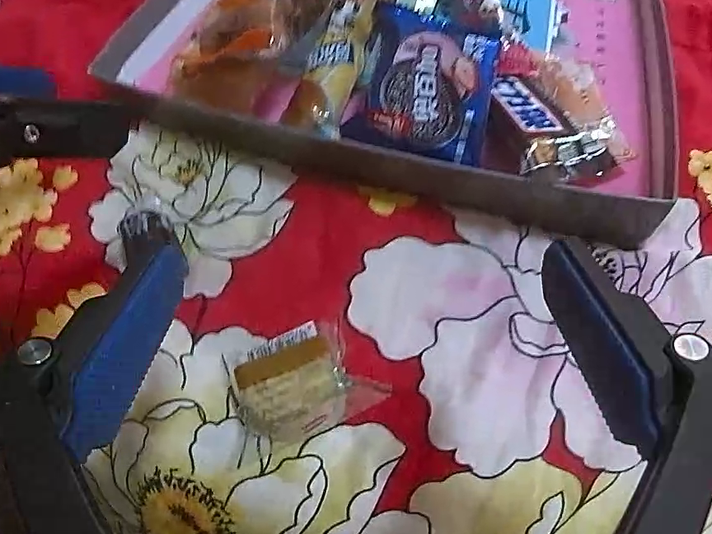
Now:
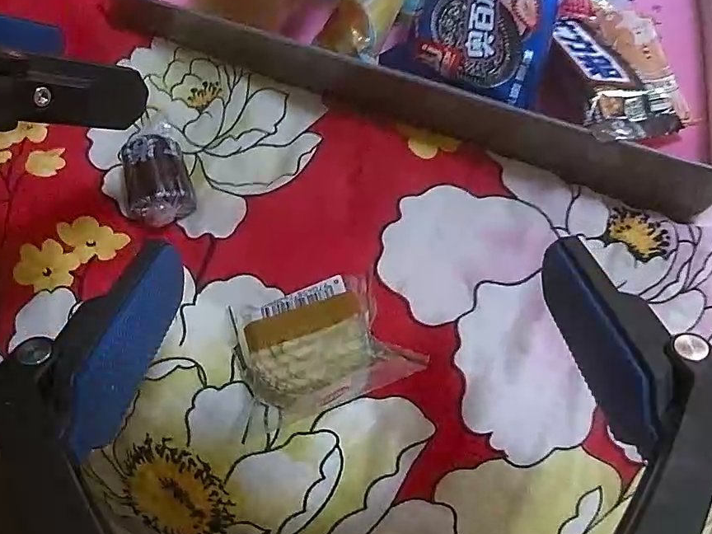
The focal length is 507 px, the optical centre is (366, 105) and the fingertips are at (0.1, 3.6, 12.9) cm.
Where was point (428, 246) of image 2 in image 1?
[391, 291]
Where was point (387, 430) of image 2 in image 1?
[364, 451]
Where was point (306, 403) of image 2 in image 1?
[290, 431]
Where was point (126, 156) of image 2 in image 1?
[124, 230]
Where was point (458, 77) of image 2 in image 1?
[407, 141]
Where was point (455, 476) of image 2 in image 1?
[426, 488]
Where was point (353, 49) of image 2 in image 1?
[315, 124]
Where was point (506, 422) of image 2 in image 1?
[469, 439]
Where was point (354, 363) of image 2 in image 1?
[327, 392]
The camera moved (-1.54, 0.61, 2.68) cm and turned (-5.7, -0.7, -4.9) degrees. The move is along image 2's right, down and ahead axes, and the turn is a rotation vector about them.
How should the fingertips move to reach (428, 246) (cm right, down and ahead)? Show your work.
In image 1: (391, 291)
Lens distortion: small
Without the rotation = (391, 291) rotated by (5.7, 0.7, 4.9) degrees = (383, 237)
Disparity in x = 383 − 428 = -45 px
Pixels from centre = 383 − 366 = 17 px
Depth = (focal length × move right − pixels from centre × move ahead) / disparity = (507 × (-1.54) − 17 × 2.68) / (-45) = (-780.78 − 45.56) / (-45) = -826.34 / (-45) = 18.4 cm
Right of the camera ≈ 2.4 cm
Down from the camera ≈ 5.3 cm
From the fingertips = (right, down, depth) − fingertips = (2.4, 5.3, 18.4) − (0.1, 3.6, 12.9) = (2.3, 1.7, 5.5) cm
Between the fingers? no
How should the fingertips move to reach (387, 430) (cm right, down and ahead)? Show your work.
In image 1: (364, 451)
Lens distortion: too large to triangulate
Estimated depth ≈ 13.5 cm
Right of the camera ≈ 0.7 cm
Down from the camera ≈ 10.2 cm
From the fingertips = (right, down, depth) − fingertips = (0.7, 10.2, 13.5) − (0.1, 3.6, 12.9) = (0.6, 6.6, 0.6) cm
Between the fingers? no
